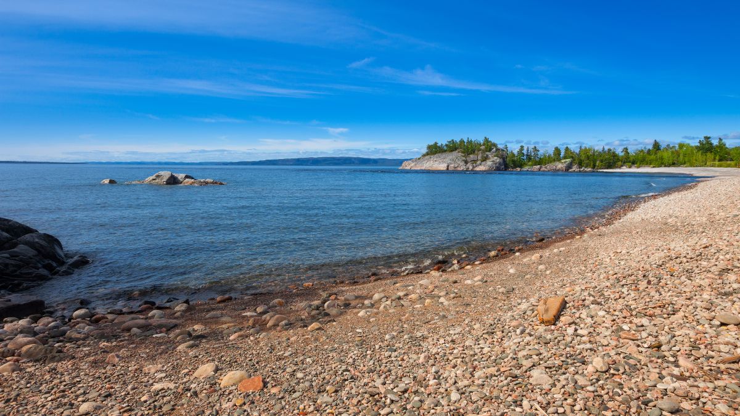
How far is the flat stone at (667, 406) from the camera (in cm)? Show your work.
Edge pixels: (657, 402), (680, 410)
True span ≈ 32.1 cm
Span in the image = √((680 - 657)² + (410 - 402)²) = 24 px
Focal length ≈ 370 px
Depth = focal length · true span / span in the image = 370 · 32.1 / 24 = 494.9 cm
